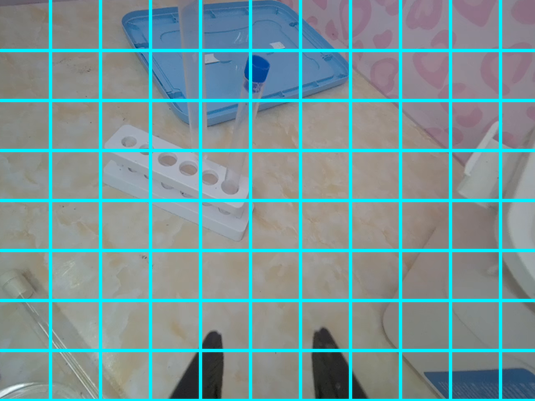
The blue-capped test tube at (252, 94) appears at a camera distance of 192 mm.
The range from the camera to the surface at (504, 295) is 157 mm.
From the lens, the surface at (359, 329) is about 279 mm away.
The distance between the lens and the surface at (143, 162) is 257 mm.
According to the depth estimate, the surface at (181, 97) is 377 mm from the camera.
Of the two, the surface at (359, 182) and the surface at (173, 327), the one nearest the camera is the surface at (173, 327).
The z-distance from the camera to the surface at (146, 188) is 284 mm.
